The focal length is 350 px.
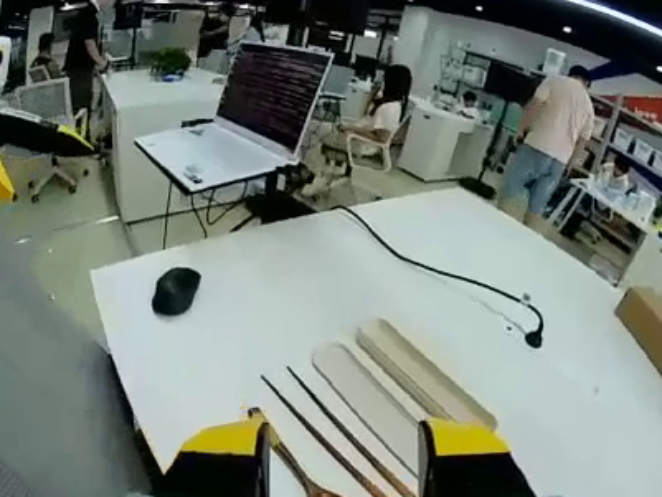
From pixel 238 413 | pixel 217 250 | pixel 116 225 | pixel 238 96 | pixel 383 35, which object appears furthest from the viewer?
pixel 383 35

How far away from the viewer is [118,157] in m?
2.185

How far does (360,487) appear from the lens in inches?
12.33

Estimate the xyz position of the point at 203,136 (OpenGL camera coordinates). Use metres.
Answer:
(-0.352, 0.316, -0.889)

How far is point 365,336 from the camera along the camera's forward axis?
518mm

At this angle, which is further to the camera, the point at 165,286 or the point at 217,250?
the point at 217,250

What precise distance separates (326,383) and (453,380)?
7.54 inches

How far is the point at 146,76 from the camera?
3.478 meters

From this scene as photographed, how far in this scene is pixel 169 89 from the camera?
102.77 inches

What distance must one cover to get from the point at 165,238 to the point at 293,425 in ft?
7.527

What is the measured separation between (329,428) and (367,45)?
6087 mm

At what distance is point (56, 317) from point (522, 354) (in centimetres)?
73.5

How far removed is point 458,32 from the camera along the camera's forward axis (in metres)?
4.418

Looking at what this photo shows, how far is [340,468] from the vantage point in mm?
332

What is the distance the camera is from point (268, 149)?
2.738ft

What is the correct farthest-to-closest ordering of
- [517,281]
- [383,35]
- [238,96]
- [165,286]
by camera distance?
[383,35]
[238,96]
[517,281]
[165,286]

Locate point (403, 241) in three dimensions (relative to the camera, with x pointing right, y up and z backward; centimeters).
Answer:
(17.3, 1.7, -81.9)

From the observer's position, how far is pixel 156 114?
2156mm

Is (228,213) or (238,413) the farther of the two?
(228,213)

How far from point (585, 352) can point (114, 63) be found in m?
5.863

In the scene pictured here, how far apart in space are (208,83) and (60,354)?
11.293ft

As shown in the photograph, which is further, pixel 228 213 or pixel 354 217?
pixel 228 213

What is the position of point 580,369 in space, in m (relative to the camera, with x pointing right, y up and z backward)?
(0.493, -0.229, -0.526)
